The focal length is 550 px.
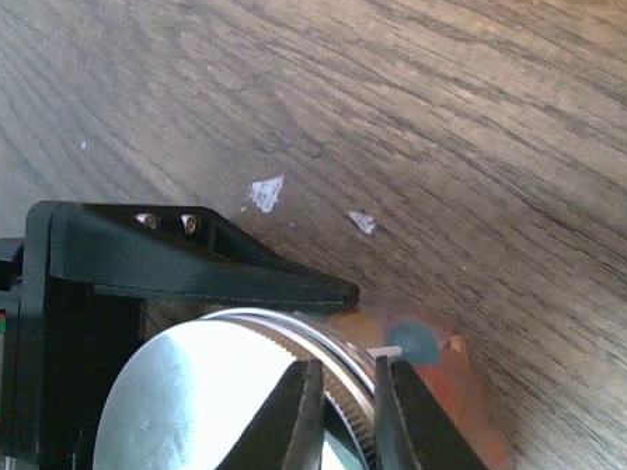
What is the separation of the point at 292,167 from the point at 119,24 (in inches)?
5.07

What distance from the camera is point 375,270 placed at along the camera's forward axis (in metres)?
0.171

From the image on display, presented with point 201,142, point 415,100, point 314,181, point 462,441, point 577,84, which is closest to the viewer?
point 462,441

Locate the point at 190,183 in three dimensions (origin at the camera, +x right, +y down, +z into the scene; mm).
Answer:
(-50, -21, 223)

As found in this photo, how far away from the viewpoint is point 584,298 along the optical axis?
0.134 metres

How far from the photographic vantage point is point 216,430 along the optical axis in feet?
0.375

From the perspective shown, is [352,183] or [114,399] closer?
[114,399]

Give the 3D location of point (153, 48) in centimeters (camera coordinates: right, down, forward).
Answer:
(-7.0, -8.2, 23.8)

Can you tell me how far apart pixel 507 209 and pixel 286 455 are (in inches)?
4.06

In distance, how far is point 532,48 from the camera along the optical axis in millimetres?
141

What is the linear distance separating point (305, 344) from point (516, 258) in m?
0.068

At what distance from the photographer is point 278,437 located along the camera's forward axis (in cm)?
6.8

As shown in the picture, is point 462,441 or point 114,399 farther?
point 114,399

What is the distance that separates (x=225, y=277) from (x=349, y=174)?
5.6 cm

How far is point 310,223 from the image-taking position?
0.610ft

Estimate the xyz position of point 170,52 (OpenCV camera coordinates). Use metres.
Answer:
(-0.061, -0.078, 0.231)

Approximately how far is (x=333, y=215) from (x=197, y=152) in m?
0.072

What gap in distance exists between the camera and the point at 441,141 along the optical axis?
15.7 cm

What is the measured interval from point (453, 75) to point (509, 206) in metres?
0.042

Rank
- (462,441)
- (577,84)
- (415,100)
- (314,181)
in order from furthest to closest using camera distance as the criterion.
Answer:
(314,181)
(415,100)
(577,84)
(462,441)

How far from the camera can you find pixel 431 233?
159 millimetres

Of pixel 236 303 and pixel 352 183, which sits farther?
pixel 352 183

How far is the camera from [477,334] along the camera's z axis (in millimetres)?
151
